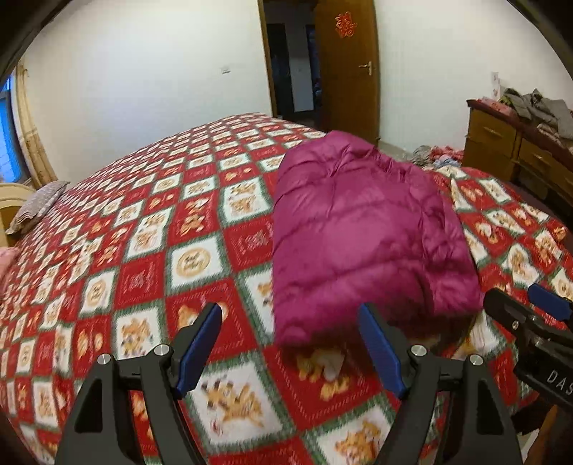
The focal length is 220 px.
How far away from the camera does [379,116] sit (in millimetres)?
1867

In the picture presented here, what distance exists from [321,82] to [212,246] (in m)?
2.922

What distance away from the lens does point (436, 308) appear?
0.502 feet

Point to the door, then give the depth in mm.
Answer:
(347, 68), 1752 mm

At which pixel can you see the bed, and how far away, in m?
[143, 222], 0.378 m

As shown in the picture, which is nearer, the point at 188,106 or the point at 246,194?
the point at 246,194

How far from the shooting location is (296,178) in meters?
0.270

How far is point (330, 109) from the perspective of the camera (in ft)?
7.901

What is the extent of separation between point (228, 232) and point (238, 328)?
15.6 cm

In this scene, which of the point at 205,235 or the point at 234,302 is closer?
the point at 234,302

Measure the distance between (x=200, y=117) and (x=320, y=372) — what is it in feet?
7.766

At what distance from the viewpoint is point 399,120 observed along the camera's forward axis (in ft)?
5.518

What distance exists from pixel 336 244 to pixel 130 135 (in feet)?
7.808

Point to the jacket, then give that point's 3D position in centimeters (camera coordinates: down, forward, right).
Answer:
[362, 229], at (-1.4, 17.6, 6.1)

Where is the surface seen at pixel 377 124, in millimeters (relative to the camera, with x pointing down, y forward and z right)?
(-1278, 1922, 927)

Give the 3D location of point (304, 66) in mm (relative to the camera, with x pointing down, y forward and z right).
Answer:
(-3399, 3131, 292)

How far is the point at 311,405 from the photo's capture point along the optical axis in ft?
0.537

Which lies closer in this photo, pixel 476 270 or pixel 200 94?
pixel 476 270

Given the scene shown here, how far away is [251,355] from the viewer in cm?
19.2

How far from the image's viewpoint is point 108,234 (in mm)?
371
